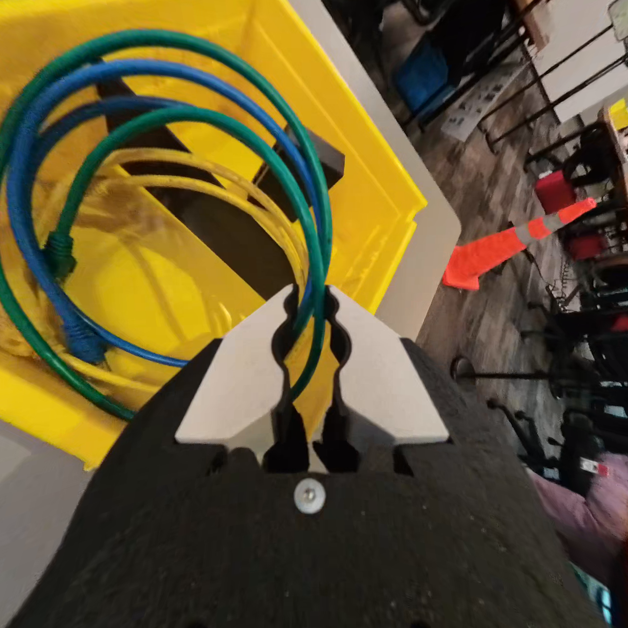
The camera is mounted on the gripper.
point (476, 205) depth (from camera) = 2.2 meters
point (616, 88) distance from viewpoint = 3.9 meters
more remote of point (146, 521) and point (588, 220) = point (588, 220)
